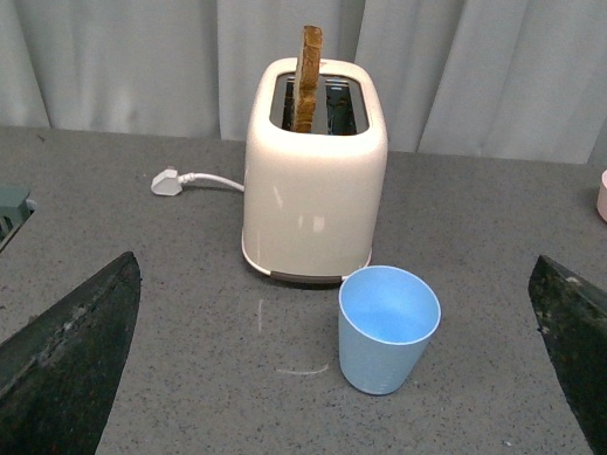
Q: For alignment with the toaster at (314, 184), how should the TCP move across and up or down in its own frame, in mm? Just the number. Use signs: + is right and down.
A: [12, 134]
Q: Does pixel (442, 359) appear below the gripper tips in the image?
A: yes
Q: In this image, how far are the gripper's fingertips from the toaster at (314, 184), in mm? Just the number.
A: 302
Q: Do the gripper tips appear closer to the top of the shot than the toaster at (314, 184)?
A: no
